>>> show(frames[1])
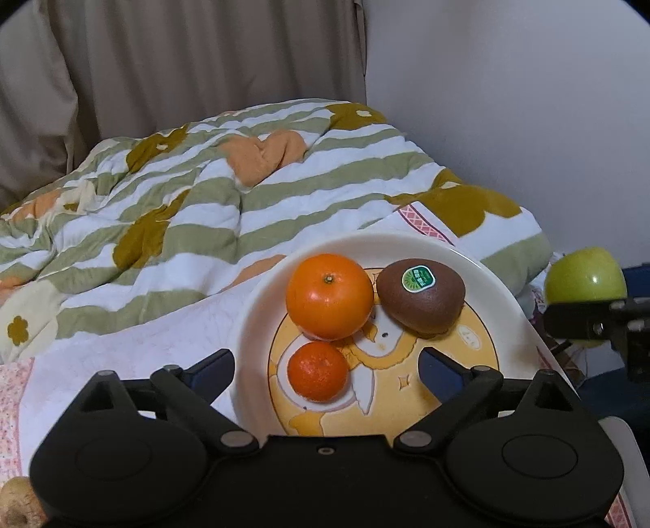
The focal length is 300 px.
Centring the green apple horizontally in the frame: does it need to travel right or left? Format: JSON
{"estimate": "left"}
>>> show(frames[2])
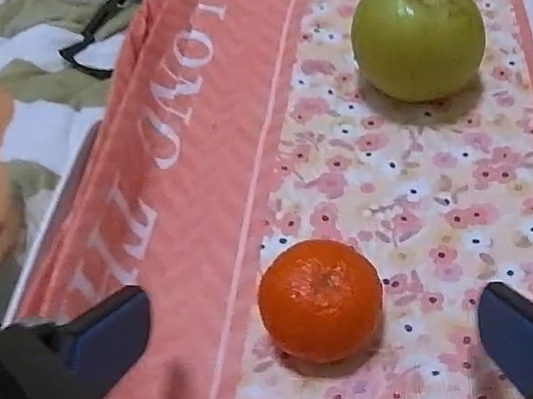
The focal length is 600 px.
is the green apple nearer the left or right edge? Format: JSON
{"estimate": "right"}
